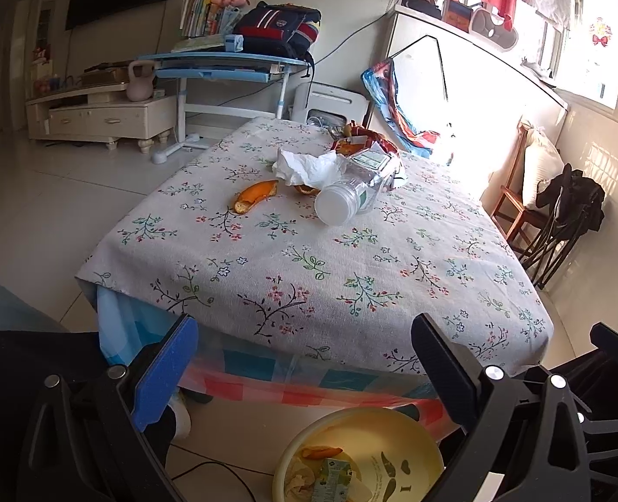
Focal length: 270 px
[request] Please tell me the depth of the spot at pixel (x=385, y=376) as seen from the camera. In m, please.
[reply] Its depth is about 0.260 metres.
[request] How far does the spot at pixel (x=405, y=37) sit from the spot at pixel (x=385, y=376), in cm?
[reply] approx 134.3 centimetres
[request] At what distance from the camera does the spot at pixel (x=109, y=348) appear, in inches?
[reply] Depth: 7.4 inches.
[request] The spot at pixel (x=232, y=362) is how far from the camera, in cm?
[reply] Somewhere near 26.8 centimetres.
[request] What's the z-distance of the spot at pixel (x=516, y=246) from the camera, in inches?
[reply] Close to 46.3 inches.
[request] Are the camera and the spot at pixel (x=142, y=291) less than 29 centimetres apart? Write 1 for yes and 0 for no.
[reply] 1
